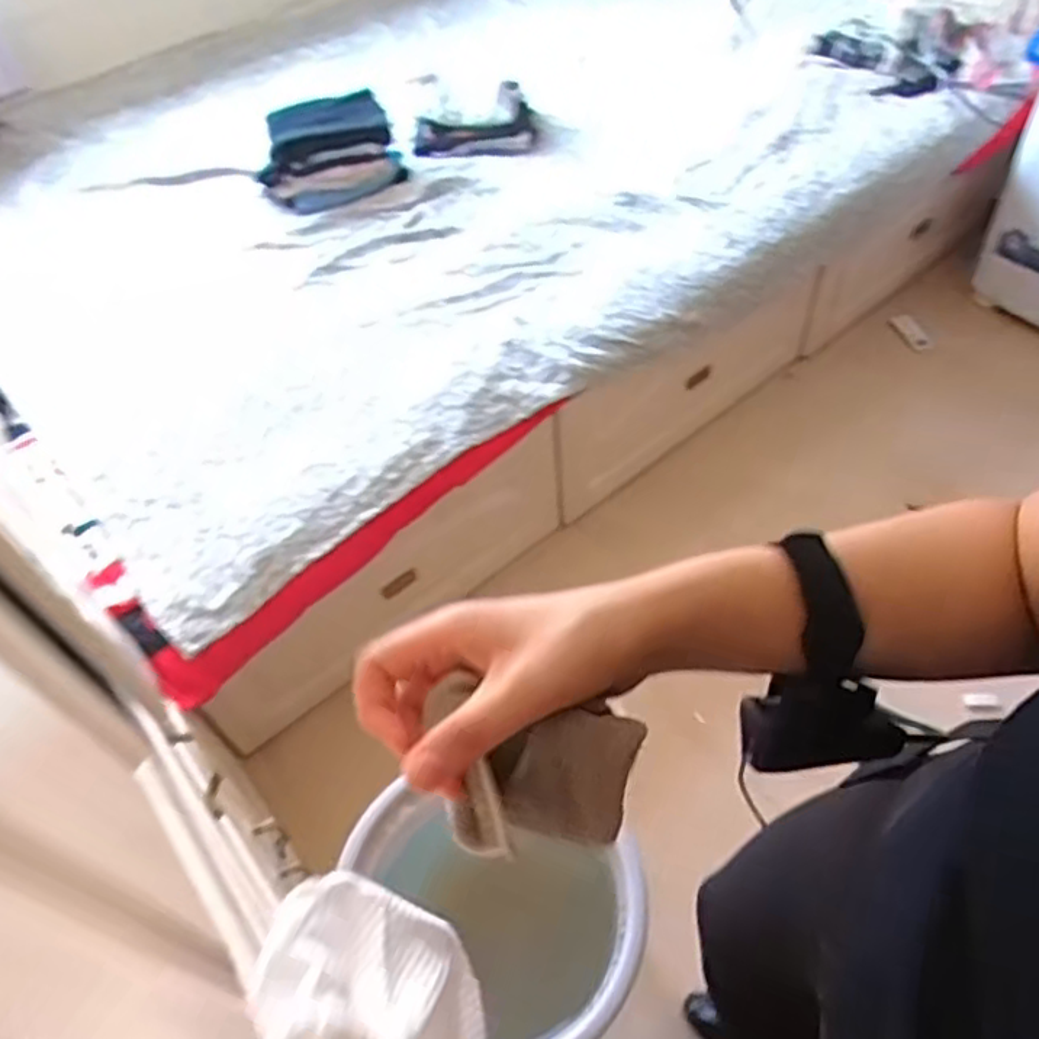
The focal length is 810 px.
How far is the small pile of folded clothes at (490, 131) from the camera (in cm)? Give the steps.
Edge pixels: (416, 156), (530, 108)
True size ≈ 26.0 cm
Size in the image = √((530 - 416)² + (156 - 108)²) = 124 px
Depth = focal length · true size / size in the image = 810 · 26.0 / 124 = 169.8 cm
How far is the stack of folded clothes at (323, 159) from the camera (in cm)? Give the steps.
Edge pixels: (257, 179), (391, 133)
True size ≈ 28.0 cm
Size in the image = √((391 - 257)² + (179 - 133)²) = 142 px
Depth = focal length · true size / size in the image = 810 · 28.0 / 142 = 159.7 cm
